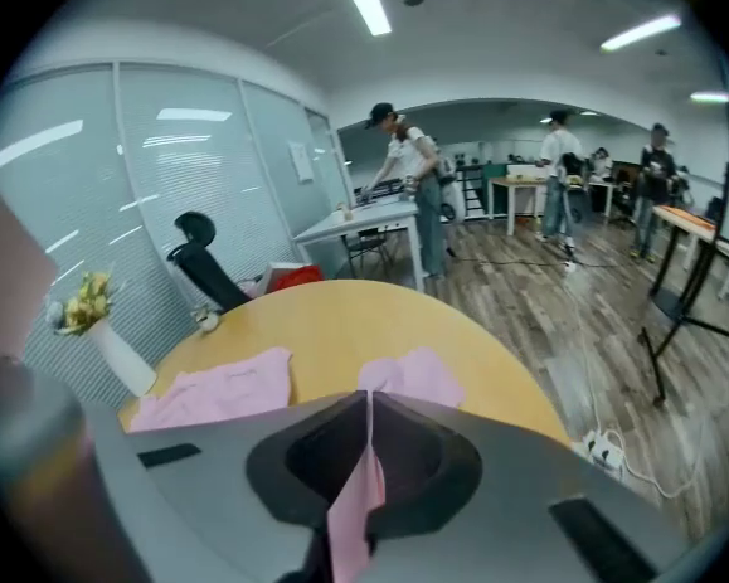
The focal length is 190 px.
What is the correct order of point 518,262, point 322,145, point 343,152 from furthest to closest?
point 343,152 > point 322,145 > point 518,262

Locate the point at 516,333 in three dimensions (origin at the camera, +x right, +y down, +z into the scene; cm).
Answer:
(96.5, 25.8, 98.4)

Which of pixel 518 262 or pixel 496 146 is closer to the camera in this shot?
pixel 518 262

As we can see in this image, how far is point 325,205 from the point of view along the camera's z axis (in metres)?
2.446

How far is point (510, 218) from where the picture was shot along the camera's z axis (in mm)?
2152

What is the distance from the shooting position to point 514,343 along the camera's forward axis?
3.059 ft

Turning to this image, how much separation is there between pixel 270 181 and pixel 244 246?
2.268ft

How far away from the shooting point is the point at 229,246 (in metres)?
1.165

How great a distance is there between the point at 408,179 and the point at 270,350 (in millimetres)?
1642

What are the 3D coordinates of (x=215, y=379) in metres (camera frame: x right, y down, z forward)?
(-0.255, 0.147, 0.259)

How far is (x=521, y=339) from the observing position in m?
0.933

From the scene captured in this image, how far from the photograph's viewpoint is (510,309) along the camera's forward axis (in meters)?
1.164

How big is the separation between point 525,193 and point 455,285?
245.8 cm

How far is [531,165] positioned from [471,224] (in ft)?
4.564

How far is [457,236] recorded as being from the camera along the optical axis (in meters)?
2.580

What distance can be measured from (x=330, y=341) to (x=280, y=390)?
0.122m

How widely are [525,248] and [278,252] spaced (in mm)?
2673

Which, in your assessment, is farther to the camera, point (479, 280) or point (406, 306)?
point (479, 280)

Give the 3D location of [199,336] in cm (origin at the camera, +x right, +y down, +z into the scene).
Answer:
(-54.9, 14.4, 51.1)

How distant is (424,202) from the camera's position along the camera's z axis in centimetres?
154.2

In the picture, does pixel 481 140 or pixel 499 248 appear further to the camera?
pixel 481 140

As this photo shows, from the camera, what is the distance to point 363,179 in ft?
12.253

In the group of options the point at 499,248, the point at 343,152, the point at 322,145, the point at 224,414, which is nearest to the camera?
the point at 224,414
